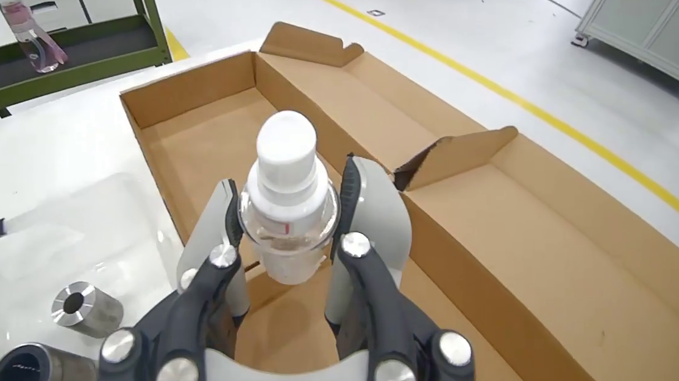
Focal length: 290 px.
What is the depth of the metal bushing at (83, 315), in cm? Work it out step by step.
True size ≈ 3.6 cm
Edges: (75, 330), (99, 290)
Apparent size = √((99 − 75)² + (330 − 290)²) = 47 px
Depth = focal length × true size / apparent size = 290 × 3.6 / 47 = 22.2 cm
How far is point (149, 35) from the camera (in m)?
1.019
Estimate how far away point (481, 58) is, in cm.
170.8
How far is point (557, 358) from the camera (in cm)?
20.1
